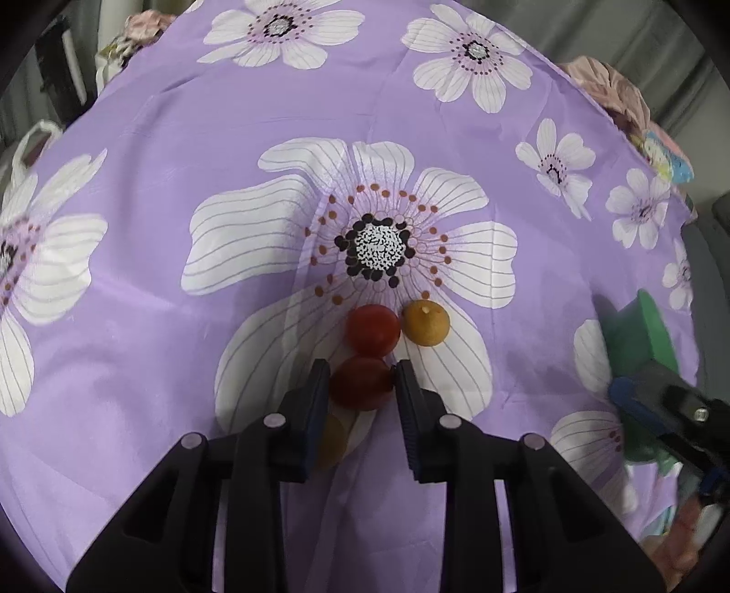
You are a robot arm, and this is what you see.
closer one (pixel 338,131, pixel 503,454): Pixel 503,454
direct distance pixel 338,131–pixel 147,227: 0.181 meters
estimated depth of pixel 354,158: 0.179 meters
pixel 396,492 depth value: 0.116 meters
